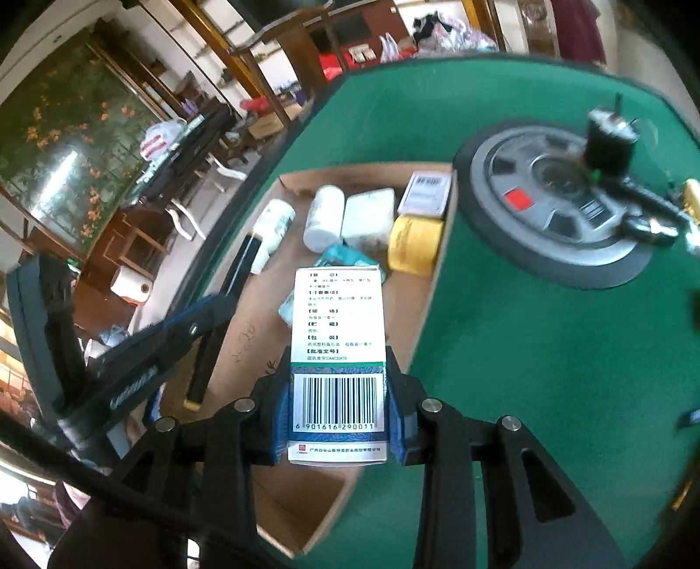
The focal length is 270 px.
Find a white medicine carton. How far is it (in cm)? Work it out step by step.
Position in the image: (338, 333)
Edge pixels: (290, 365), (385, 365)
Apparent span = 385 − 290 = 95 px
True span ≈ 3.3 cm
Distance from the camera = focal length × true span ÷ apparent span = 270 × 3.3 ÷ 95 = 9.4 cm
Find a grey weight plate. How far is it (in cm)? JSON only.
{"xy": [551, 210], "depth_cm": 16.3}
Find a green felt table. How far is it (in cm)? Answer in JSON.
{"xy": [547, 372], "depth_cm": 12.4}
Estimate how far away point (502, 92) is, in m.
0.254
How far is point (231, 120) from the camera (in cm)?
139.7
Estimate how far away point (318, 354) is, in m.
0.092
